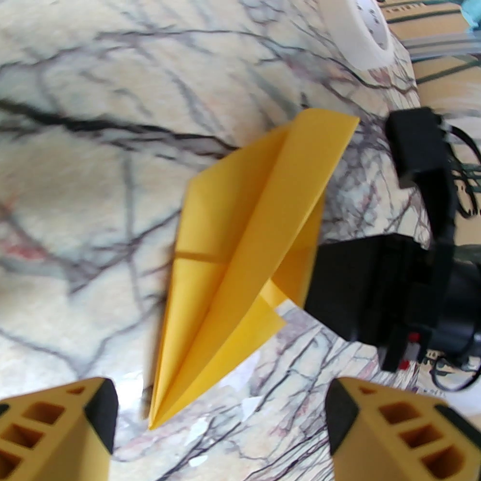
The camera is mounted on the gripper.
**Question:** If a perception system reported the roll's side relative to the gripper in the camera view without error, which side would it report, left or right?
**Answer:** right

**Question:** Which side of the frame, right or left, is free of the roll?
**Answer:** left

